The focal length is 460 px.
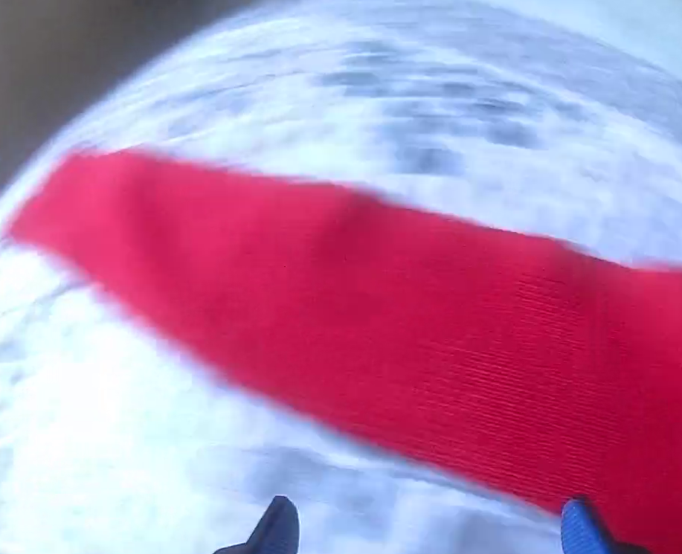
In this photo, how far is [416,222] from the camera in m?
0.194

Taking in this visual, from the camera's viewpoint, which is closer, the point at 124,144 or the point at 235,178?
the point at 235,178

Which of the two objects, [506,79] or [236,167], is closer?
[236,167]

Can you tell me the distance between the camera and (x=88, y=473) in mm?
137

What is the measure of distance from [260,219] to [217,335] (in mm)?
59

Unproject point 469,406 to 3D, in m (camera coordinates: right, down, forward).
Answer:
(0.042, 0.042, 0.142)

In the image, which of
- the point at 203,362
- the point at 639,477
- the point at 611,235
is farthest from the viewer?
the point at 611,235

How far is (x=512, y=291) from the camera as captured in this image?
167 mm

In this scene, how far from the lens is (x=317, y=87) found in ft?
0.907

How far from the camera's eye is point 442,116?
0.249 meters

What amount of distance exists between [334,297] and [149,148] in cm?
16.5

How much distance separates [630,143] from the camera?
23.6cm

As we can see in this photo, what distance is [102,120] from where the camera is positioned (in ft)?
0.933

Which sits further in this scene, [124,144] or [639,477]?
[124,144]

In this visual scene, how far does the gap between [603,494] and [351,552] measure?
0.279 ft

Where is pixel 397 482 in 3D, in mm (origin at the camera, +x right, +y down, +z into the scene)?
(17, 63, 131)

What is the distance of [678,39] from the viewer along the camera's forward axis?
1.216 feet

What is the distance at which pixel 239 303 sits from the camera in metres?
0.175

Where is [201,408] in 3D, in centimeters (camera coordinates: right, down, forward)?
(-5.0, 4.3, 15.1)

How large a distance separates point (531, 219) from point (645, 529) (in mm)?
141

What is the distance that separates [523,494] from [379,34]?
33.4 centimetres

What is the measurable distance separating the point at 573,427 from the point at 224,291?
140 millimetres

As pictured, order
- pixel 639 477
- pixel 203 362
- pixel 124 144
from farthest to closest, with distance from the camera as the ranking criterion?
pixel 124 144 > pixel 203 362 > pixel 639 477
